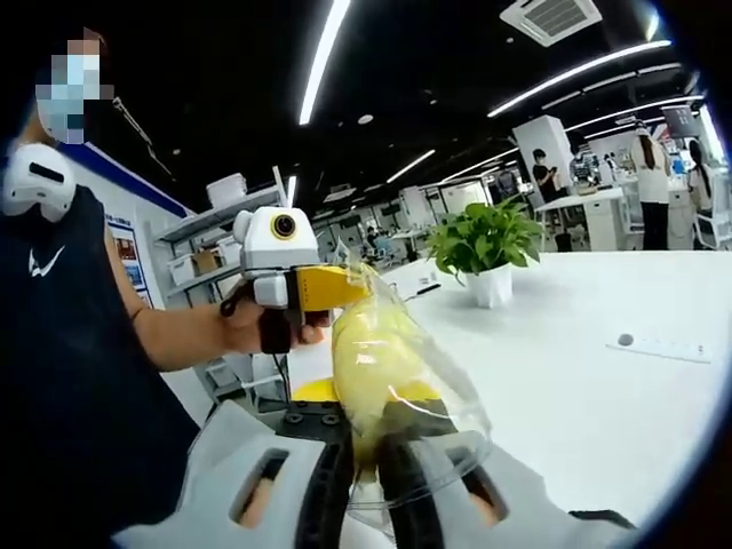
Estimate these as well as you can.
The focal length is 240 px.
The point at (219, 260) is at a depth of 1.936 metres.
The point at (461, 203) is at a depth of 5.290 metres.
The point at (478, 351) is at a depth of 0.493 metres.
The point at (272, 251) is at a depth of 0.215 metres.
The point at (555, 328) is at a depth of 0.421 metres.
